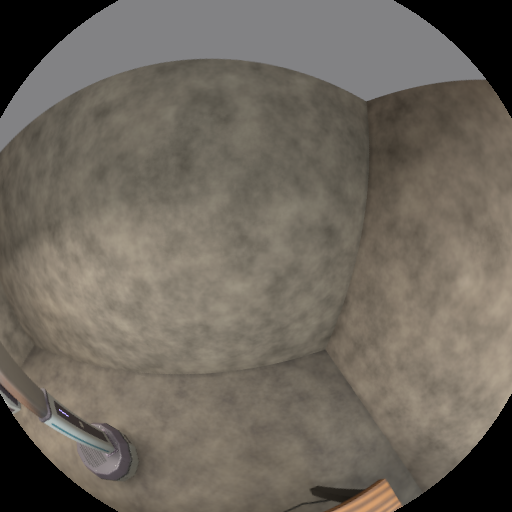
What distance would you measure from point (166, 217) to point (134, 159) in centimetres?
41.0

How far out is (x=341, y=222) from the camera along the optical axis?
3.882 feet

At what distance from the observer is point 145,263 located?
3.122 feet

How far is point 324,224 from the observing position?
3.785 ft

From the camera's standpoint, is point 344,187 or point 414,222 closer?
point 414,222

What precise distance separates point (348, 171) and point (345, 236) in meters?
0.50

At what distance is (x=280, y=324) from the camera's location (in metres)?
1.41

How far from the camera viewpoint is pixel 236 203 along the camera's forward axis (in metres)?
0.96

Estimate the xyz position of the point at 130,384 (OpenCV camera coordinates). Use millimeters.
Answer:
(-1289, 1320, 1118)

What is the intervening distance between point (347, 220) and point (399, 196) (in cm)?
45.2

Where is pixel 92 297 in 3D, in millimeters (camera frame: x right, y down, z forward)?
(-1271, 323, 911)

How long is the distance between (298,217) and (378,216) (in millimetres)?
652

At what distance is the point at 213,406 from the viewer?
1.13 meters

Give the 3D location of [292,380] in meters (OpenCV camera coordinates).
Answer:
(0.368, 1.254, 1.428)

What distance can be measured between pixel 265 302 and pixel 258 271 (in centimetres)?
27.4

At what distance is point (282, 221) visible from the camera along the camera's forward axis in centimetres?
107.3

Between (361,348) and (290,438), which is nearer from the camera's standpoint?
(290,438)

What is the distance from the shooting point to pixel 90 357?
1086 millimetres

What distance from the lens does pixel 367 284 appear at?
122.8 centimetres

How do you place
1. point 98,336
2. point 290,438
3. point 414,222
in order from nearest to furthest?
point 414,222 < point 290,438 < point 98,336

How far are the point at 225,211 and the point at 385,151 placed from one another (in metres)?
1.23

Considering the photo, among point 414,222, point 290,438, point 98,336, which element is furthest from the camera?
point 98,336
